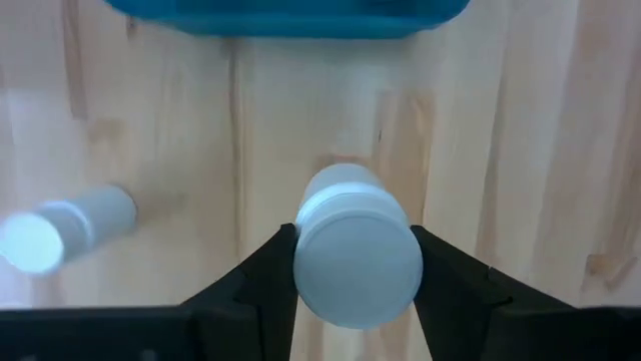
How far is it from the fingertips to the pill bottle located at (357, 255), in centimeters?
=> 2.2
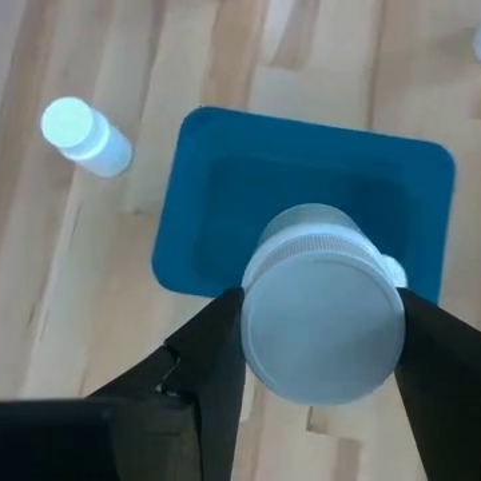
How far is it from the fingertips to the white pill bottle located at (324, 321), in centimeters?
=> 1.5
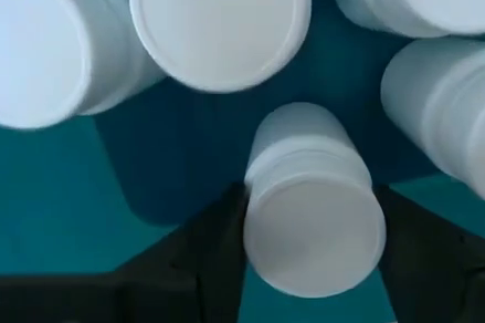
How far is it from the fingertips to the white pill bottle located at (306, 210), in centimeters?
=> 2.6
